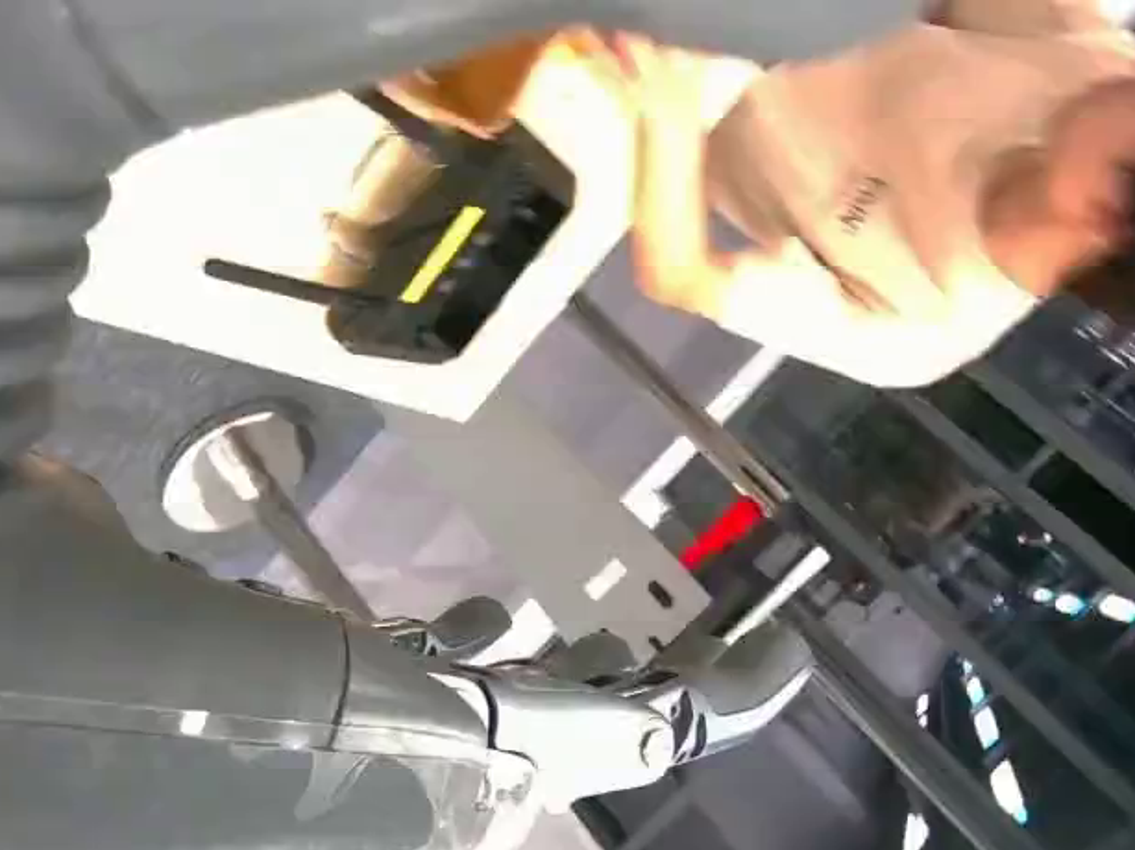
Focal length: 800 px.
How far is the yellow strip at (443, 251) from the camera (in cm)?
51.1
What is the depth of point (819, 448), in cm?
376.8
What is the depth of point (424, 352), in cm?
58.8
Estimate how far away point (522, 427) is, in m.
1.30
